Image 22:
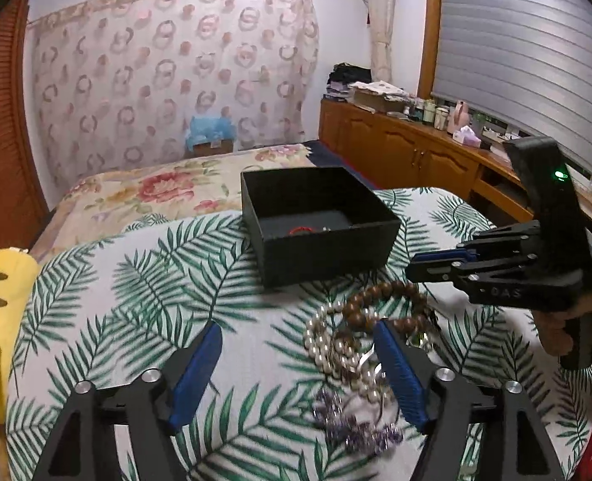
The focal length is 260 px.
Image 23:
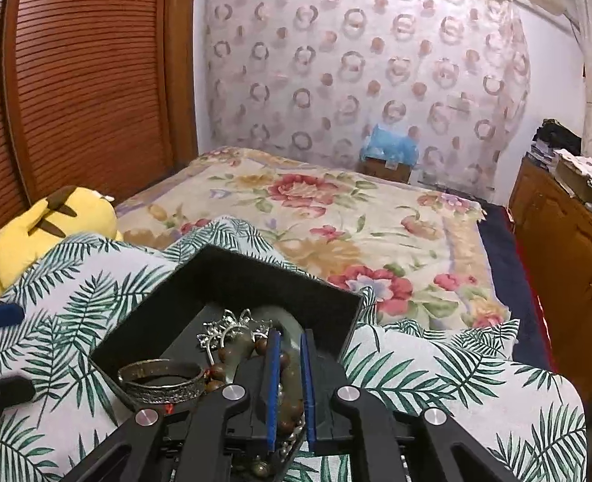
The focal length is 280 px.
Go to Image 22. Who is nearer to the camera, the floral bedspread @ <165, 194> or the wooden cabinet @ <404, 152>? Closer: the floral bedspread
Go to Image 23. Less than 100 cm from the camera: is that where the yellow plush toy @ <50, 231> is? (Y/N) Y
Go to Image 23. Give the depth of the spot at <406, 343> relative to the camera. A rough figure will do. About 20 cm.
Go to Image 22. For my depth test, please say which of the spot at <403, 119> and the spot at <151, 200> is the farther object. The spot at <403, 119> lies farther out.
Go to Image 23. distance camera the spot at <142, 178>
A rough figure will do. Depth: 107 cm.
